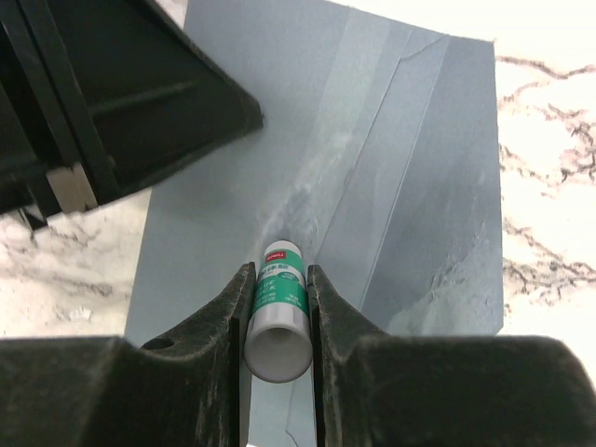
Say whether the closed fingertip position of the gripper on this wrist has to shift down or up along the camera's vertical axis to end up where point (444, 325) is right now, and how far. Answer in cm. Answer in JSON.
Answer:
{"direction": "down", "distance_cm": 3.0}

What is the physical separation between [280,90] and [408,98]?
0.056 m

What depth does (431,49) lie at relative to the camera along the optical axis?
0.507ft

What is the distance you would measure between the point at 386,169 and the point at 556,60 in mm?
84

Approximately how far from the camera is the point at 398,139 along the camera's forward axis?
16.2cm

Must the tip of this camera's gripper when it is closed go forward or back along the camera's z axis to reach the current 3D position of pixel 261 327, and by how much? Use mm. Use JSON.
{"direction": "back", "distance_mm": 49}

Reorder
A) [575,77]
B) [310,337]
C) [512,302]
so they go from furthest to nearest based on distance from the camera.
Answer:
1. [512,302]
2. [575,77]
3. [310,337]

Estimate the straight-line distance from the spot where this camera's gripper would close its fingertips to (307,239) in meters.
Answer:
0.028

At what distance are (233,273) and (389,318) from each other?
8.0 centimetres

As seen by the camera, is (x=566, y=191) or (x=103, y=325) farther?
(x=103, y=325)

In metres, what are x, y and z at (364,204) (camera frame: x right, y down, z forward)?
(0.029, -0.010, 0.168)

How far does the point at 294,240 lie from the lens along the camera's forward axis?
0.172 meters

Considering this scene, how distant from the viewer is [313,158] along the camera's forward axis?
16.5 cm

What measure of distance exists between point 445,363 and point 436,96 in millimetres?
151

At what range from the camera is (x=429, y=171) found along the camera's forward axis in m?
0.165

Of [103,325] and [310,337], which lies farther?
[103,325]

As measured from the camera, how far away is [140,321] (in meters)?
0.186

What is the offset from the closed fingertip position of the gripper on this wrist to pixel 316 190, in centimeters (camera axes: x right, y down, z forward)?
(1.3, -3.6, 1.8)

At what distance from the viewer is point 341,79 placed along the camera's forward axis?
0.518 ft

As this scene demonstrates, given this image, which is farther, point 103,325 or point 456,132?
point 103,325

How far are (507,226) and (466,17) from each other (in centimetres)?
9.3

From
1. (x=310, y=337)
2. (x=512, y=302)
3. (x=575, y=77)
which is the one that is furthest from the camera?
(x=512, y=302)

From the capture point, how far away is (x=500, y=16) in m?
0.151

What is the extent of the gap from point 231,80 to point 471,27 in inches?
4.07

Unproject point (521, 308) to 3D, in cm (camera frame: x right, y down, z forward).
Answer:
(10.7, 4.0, 17.6)

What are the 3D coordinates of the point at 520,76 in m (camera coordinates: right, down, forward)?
(0.094, -0.064, 0.155)

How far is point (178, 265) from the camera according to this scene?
0.179m
